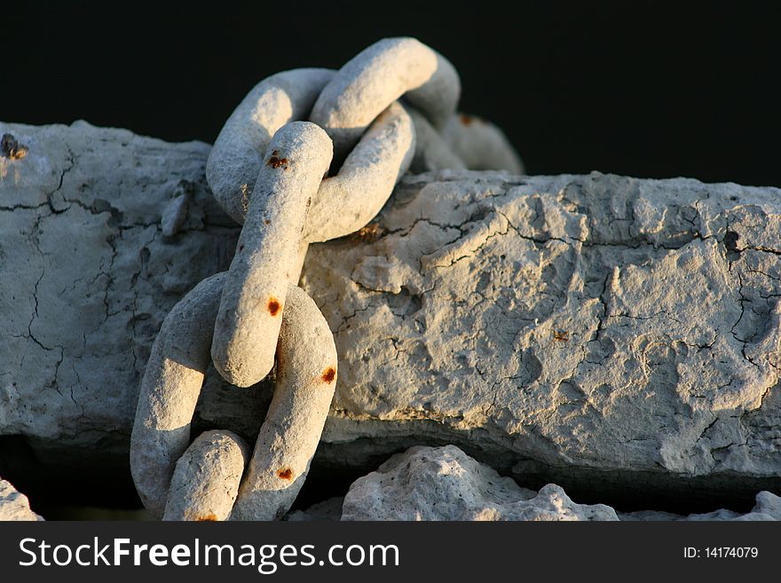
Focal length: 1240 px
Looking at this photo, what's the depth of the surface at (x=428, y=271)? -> approximately 53 cm
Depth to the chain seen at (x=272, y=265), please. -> approximately 46 cm
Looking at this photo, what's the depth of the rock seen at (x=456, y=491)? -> approximately 48 cm
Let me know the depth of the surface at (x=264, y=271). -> approximately 46 cm
